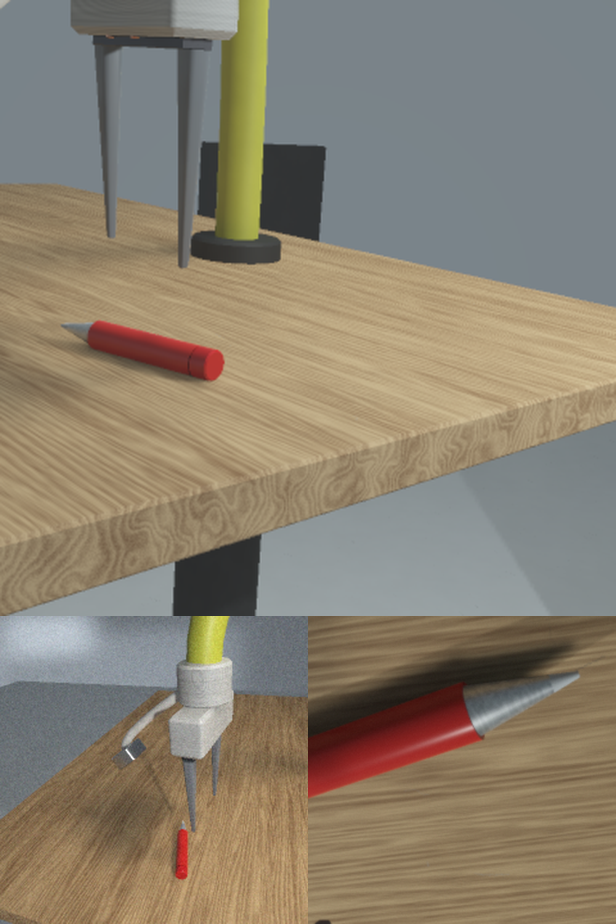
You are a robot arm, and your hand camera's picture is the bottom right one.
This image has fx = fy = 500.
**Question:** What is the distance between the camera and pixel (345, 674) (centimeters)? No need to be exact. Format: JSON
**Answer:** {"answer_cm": 15}

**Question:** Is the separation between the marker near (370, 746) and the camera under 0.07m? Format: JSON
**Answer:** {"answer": false}

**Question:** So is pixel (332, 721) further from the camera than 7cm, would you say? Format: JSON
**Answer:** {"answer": true}

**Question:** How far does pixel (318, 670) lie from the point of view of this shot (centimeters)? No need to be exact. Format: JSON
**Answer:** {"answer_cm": 15}

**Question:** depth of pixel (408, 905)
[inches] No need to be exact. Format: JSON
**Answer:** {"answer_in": 9}

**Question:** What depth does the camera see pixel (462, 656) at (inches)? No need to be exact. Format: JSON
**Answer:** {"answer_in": 6}

